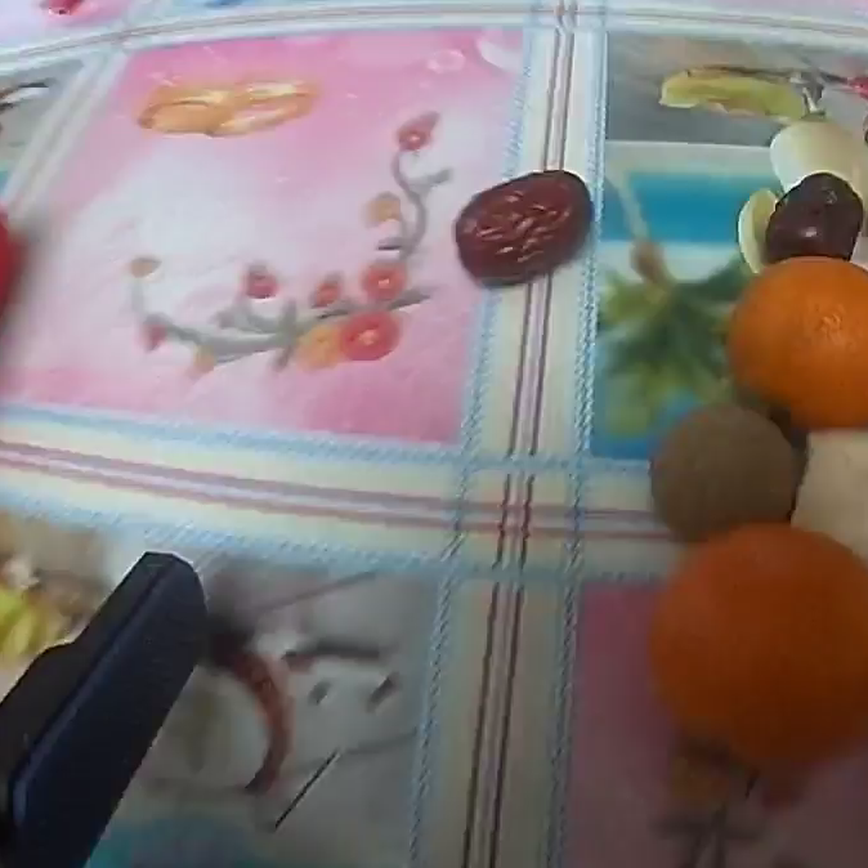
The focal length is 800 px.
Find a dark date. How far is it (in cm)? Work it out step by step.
Position in the image: (526, 223)
Opposite edges: (457, 250), (592, 205)
Span in pixels = sqrt((592 - 457)^2 + (250 - 205)^2) = 142 px
Real span ≈ 2.7 cm
Distance from the camera = focal length * real span / span in pixels = 800 * 2.7 / 142 = 15.2 cm
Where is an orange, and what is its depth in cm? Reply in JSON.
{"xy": [775, 636], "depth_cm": 8.6}
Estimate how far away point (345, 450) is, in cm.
13.5
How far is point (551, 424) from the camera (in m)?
0.138
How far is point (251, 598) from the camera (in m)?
0.119
